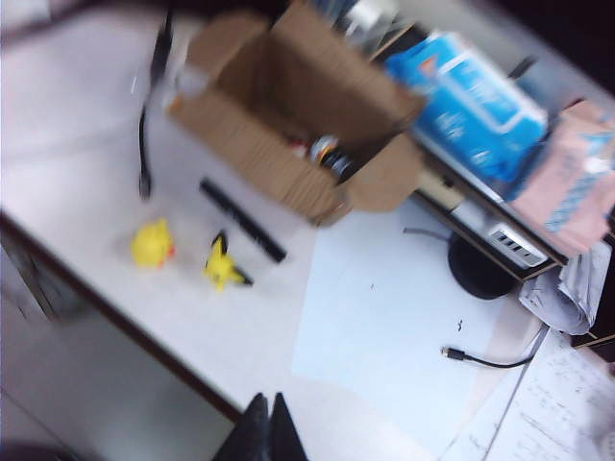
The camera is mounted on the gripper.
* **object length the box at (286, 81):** 29 centimeters.
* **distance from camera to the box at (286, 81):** 54 centimeters.
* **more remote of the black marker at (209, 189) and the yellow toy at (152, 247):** The black marker.
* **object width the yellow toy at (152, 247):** 5 centimeters.
